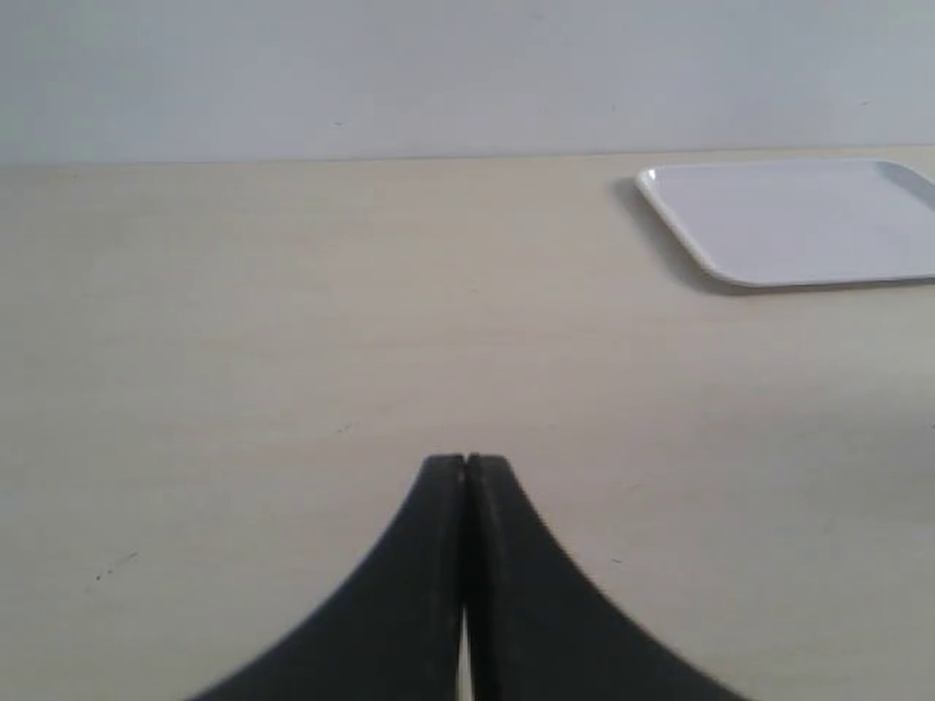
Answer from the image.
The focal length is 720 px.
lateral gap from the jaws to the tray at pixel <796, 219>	22 centimetres right
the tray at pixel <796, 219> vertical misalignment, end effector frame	4 centimetres down
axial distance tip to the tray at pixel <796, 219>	37 centimetres
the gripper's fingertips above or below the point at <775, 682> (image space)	above
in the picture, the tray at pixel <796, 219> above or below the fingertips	above
